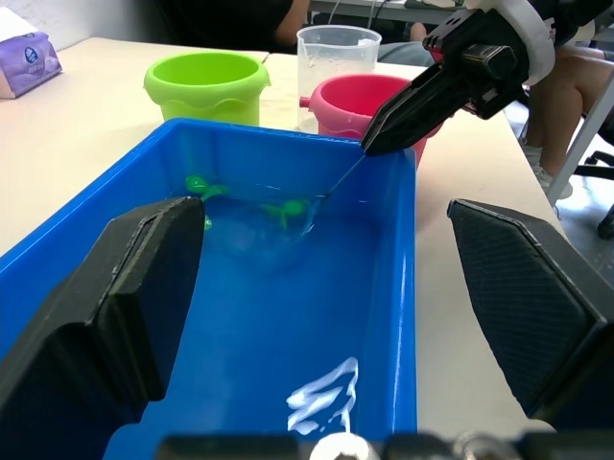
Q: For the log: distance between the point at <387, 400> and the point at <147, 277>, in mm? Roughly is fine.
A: 111 millimeters
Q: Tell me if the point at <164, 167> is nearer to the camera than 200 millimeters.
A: no
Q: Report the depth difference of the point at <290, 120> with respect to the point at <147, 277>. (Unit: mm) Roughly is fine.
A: 446 millimeters
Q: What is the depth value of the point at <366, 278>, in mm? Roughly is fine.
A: 271 millimeters
